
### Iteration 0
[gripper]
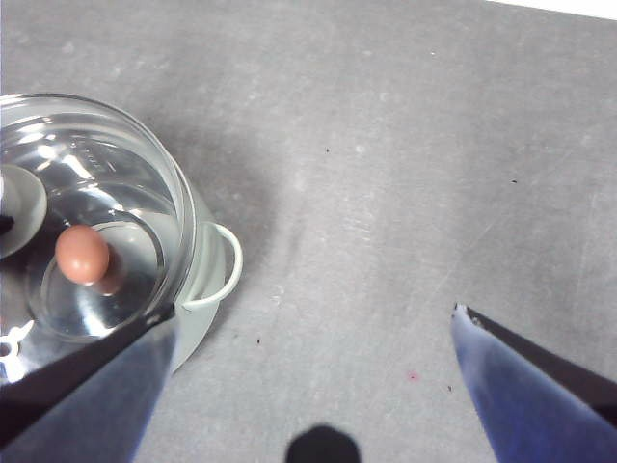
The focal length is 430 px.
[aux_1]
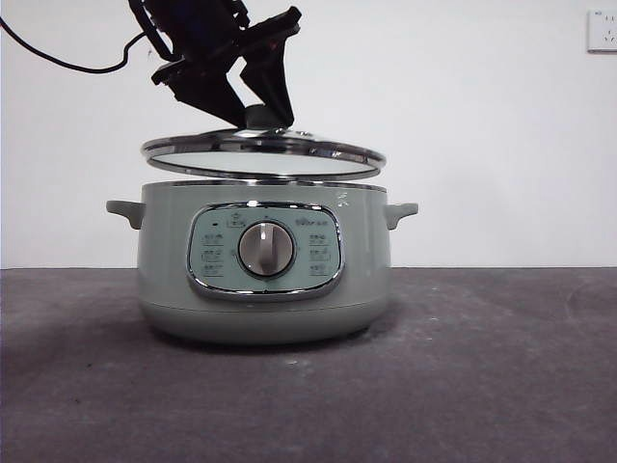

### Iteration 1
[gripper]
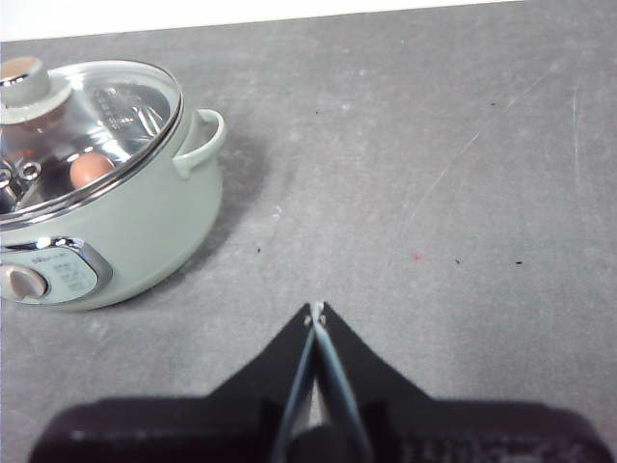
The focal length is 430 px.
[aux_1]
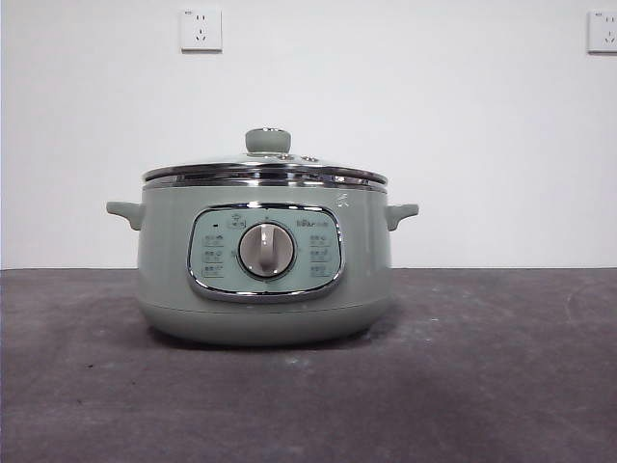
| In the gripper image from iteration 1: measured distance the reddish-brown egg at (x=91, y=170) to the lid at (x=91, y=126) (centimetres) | 8.0 |
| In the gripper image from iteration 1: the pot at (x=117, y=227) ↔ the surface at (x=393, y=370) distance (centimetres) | 31.5 |
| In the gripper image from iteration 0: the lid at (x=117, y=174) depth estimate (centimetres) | 40.3 |
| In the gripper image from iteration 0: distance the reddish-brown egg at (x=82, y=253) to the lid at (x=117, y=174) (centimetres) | 7.8 |
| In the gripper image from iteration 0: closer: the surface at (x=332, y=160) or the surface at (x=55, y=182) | surface at (x=55, y=182) |
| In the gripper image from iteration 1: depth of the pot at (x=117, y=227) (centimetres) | 35.0 |
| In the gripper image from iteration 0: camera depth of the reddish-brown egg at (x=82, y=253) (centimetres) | 37.8 |
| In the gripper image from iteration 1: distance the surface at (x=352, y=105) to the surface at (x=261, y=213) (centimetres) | 20.9 |
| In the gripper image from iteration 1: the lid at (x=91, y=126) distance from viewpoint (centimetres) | 47.6 |
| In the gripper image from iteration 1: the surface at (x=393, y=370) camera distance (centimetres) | 9.0 |
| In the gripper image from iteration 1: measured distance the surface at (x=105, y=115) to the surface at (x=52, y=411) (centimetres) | 29.9 |
